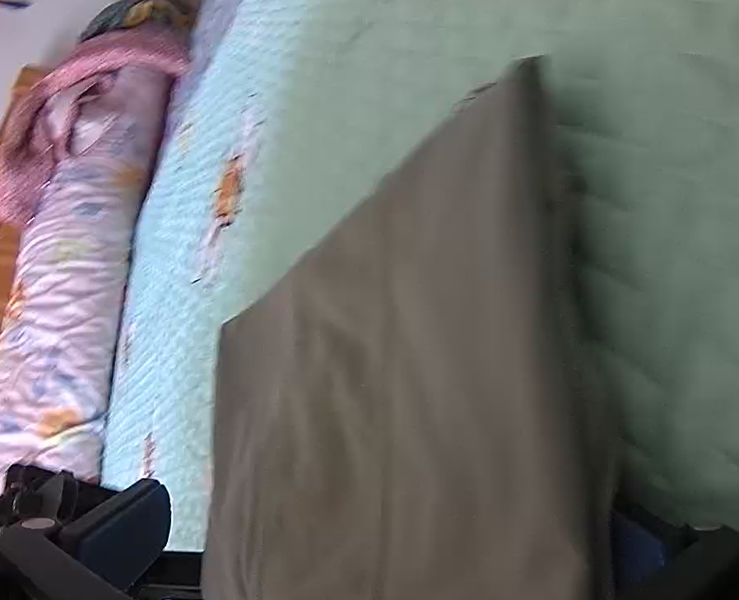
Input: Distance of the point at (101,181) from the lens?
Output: Around 1.258 m.
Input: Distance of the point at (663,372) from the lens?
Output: Around 0.136 m.
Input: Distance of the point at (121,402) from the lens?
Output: Around 0.971 m.
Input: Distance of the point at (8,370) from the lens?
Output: Around 1.113 m.
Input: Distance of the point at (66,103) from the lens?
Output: Around 1.289 m.
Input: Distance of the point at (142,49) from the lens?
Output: Around 1.341 m.
